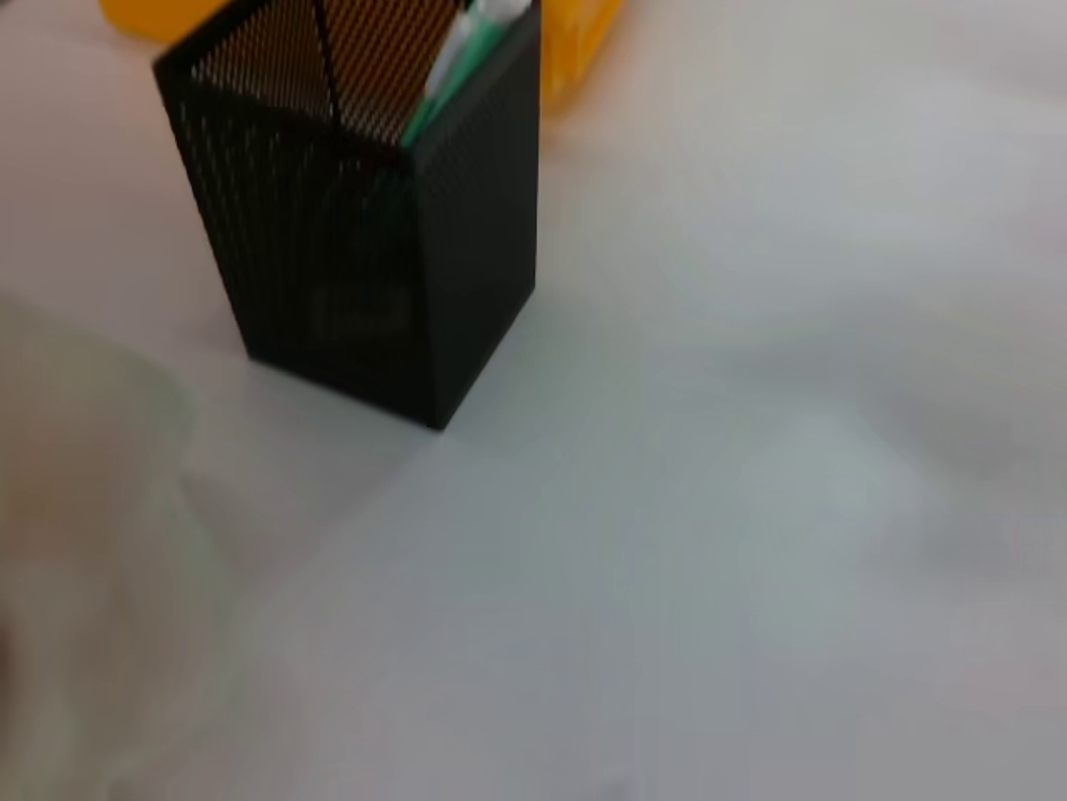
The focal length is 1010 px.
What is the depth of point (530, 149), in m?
0.294
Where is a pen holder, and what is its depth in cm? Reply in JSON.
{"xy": [375, 259], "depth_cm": 25.7}
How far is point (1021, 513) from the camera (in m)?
0.292
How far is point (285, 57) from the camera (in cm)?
28.6
